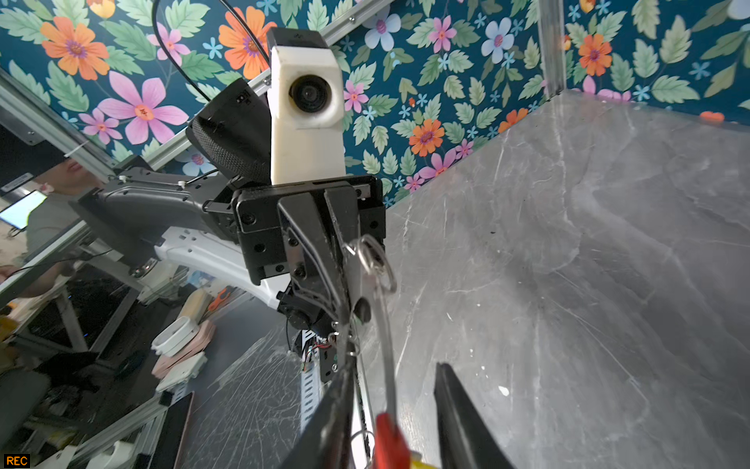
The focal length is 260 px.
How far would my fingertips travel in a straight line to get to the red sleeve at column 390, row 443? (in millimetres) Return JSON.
{"value_mm": 20}
